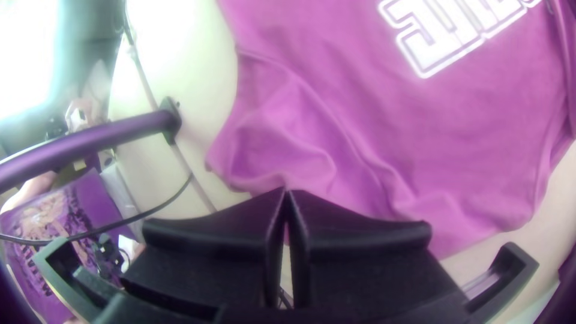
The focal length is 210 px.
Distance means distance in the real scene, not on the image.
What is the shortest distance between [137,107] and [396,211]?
37.6 cm

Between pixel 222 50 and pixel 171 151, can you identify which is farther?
pixel 171 151

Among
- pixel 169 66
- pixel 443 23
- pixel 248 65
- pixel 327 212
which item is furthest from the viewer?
pixel 169 66

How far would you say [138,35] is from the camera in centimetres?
23.9

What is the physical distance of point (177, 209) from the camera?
28.7 centimetres

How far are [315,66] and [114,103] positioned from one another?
47.4 centimetres

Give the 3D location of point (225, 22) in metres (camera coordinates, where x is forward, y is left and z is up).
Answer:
(0.158, 0.057, 0.103)

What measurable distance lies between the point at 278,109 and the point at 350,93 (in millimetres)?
48

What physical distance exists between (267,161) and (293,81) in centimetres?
5.7

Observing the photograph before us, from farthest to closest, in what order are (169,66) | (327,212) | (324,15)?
(169,66), (324,15), (327,212)

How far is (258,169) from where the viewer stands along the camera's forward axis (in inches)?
5.70

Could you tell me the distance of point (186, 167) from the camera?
9.33 inches

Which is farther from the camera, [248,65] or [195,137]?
[195,137]

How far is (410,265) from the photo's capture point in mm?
33

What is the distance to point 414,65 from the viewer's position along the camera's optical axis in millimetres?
104

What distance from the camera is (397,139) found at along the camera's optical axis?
0.117 m

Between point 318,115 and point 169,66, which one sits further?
point 169,66

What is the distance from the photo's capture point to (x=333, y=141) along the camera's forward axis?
0.130m

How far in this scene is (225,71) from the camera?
0.558 feet

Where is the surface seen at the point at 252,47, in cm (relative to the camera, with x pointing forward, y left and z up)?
(14.1, 2.7, 6.7)

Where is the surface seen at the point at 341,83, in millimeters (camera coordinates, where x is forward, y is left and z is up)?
(124, -33, 34)

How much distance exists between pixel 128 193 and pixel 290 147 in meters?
0.573

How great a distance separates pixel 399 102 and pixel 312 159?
2.65 inches
